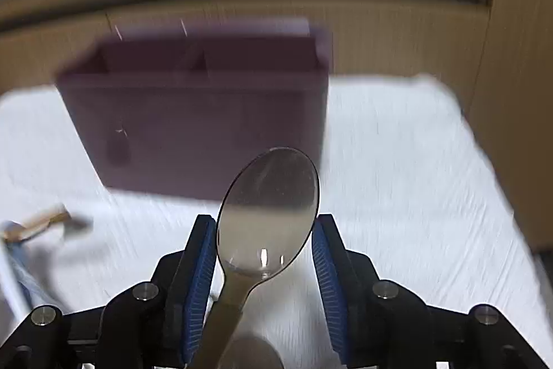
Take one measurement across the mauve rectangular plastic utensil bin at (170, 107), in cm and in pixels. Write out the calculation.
Physical span ≈ 12.9 cm
Edges: (192, 25), (198, 198)
Span in pixels = sqrt((198 - 192)^2 + (198 - 25)^2) = 173 px
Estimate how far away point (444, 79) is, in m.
0.369
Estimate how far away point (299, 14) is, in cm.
34.6
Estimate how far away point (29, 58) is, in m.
0.394
